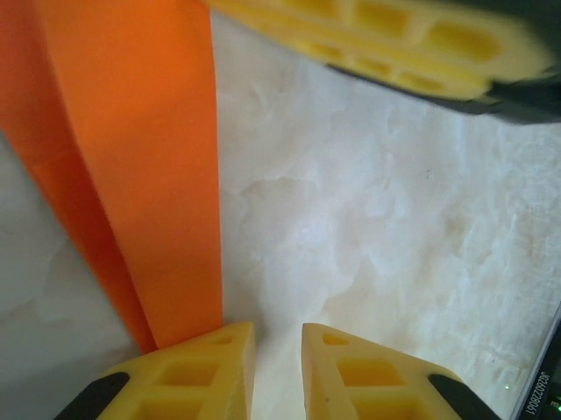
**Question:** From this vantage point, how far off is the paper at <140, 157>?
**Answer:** 2.9 inches from the camera.

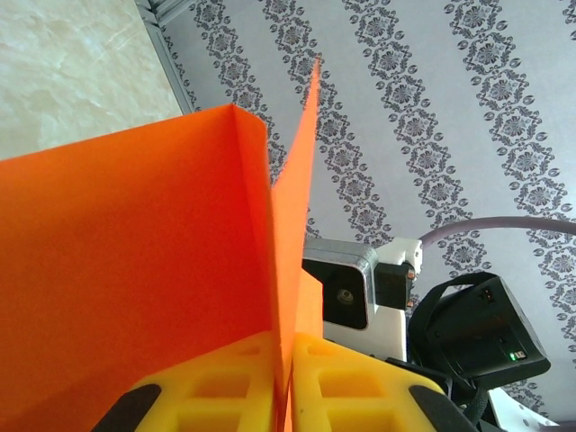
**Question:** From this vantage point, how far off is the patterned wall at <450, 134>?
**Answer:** 22.7 inches from the camera.

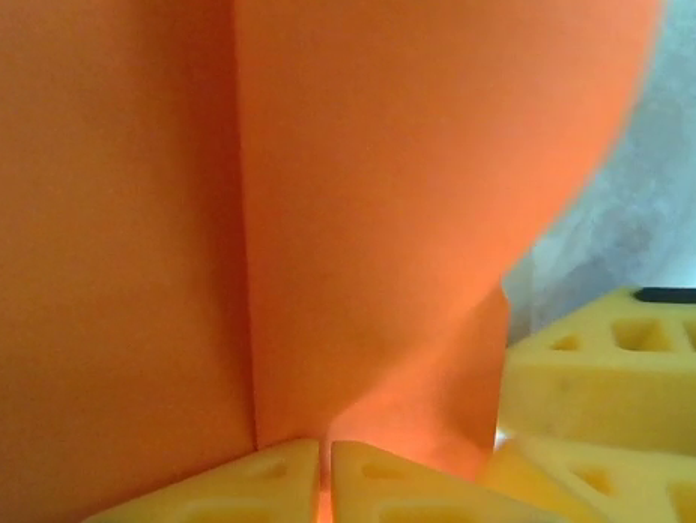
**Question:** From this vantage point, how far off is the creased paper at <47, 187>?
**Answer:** 2.0 inches from the camera.

